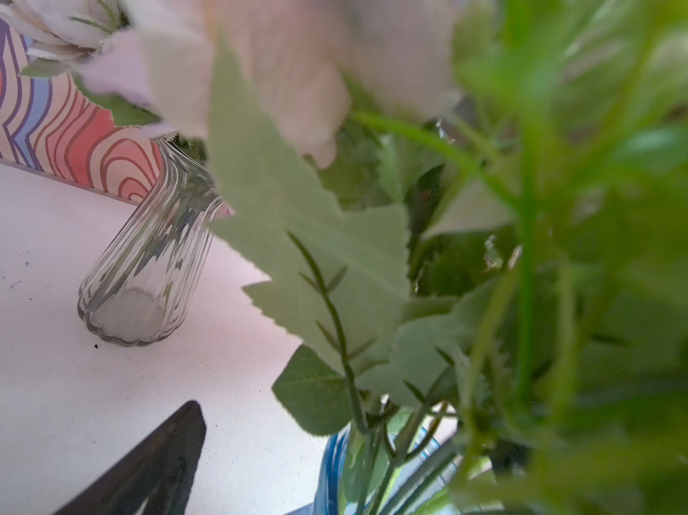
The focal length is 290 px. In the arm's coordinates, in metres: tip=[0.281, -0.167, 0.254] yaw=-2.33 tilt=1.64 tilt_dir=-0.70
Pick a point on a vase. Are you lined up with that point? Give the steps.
Vase: at (138, 284)
Spot straight below the gripper: below the picture
Gap right in the picture ≈ -0.127 m
Gap up in the picture ≈ 0.184 m
Picture right, in the arm's axes = (cos(yaw), sin(yaw)) = (cos(-2.33), sin(-2.33)) = (-0.688, -0.725)
Picture up, in the arm's axes = (-sin(yaw), cos(yaw)) = (0.725, -0.688)
Move = gap right · picture right + gap up · picture up = -0.127 · (-0.688, -0.725) + 0.184 · (0.725, -0.688) = (0.221, -0.035) m
Goal = tip + move = (0.281, -0.167) + (0.221, -0.035) = (0.502, -0.202) m
Length of the move = √(0.221² + (-0.035)²) = 0.224 m
Lined up (within 0.02 m)? 0.224 ≥ 0.02, so no
